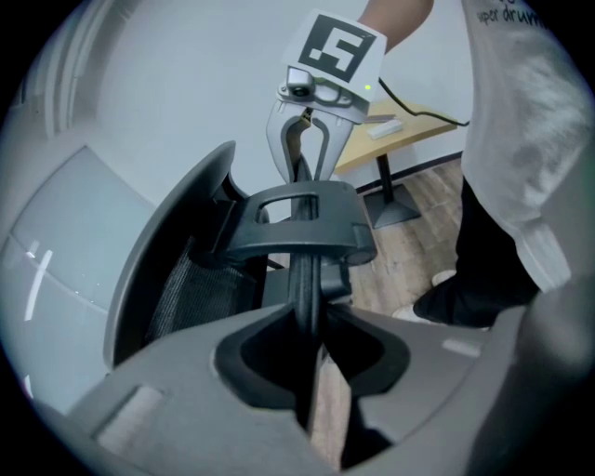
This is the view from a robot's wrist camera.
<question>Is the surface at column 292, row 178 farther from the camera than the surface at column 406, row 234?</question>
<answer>No.</answer>
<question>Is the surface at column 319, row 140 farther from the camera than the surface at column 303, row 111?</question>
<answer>Yes.</answer>
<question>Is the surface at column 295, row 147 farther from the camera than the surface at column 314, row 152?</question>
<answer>No.</answer>
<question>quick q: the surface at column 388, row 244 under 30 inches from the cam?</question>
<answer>No.</answer>
